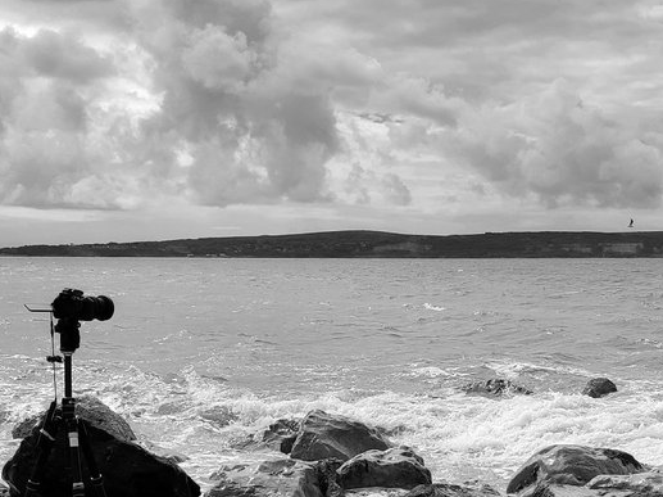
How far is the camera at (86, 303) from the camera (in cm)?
475.4
